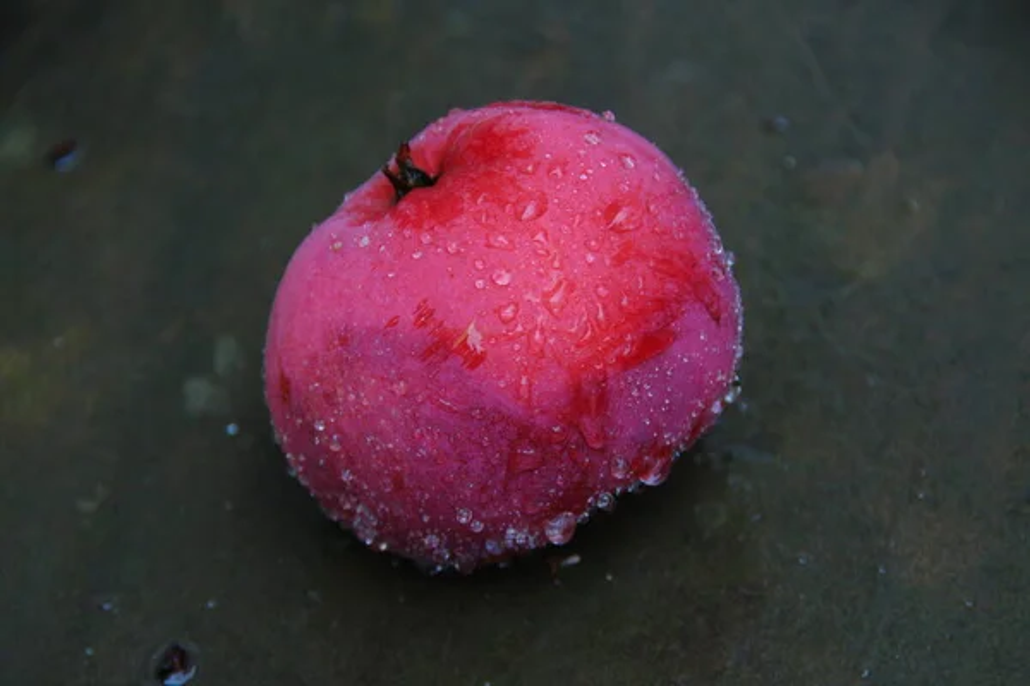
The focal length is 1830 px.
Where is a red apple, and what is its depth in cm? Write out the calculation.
Location: (502, 335)
Opposite edges: (309, 489), (687, 184)
Apparent size = √((687 - 309)² + (489 - 184)²) = 486 px
True size ≈ 7.2 cm
Distance = focal length · true size / apparent size = 1830 · 7.2 / 486 = 27.1 cm
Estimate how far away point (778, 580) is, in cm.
29.1
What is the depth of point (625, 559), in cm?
29.6
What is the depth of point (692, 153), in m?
0.344
